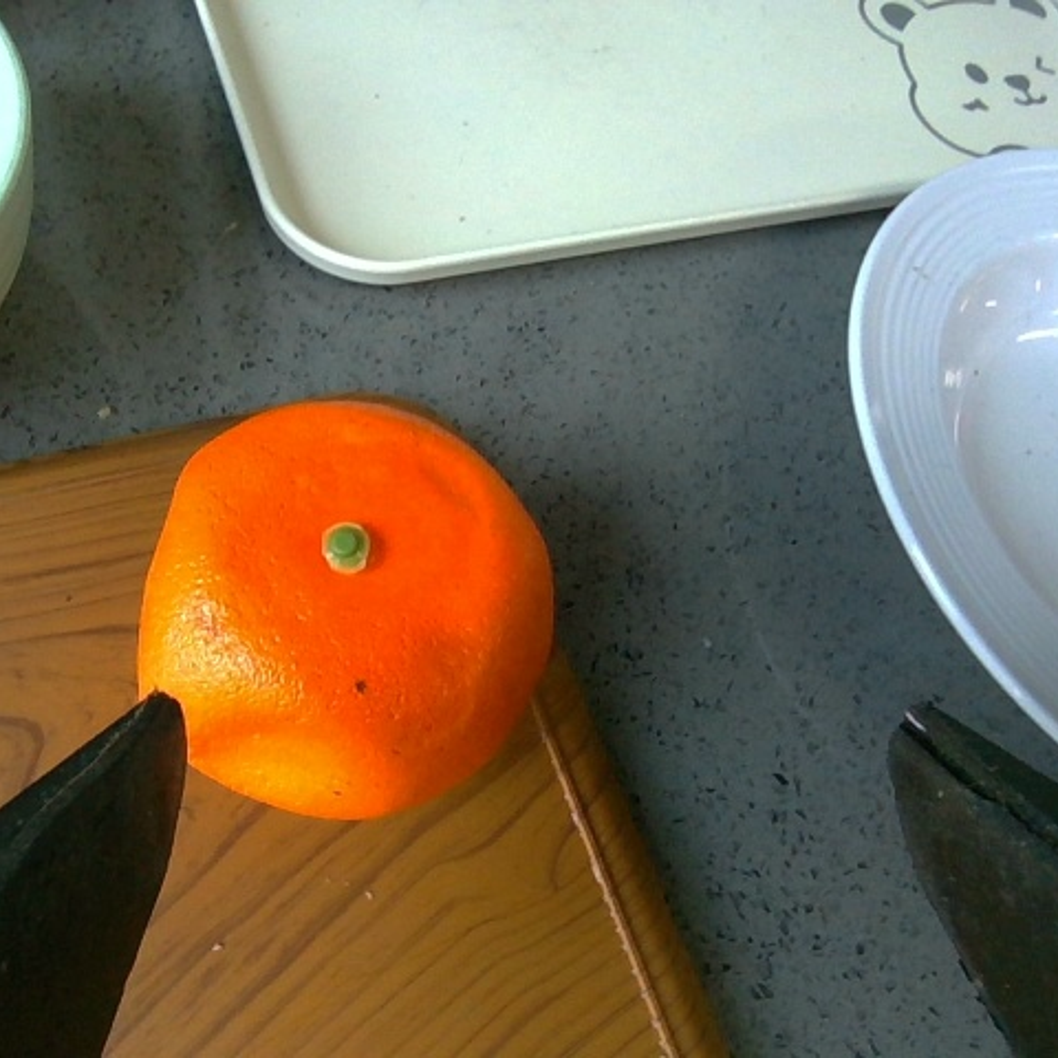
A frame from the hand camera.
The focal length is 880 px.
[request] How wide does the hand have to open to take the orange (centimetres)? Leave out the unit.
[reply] 6.6
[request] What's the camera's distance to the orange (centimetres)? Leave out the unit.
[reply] 13.3
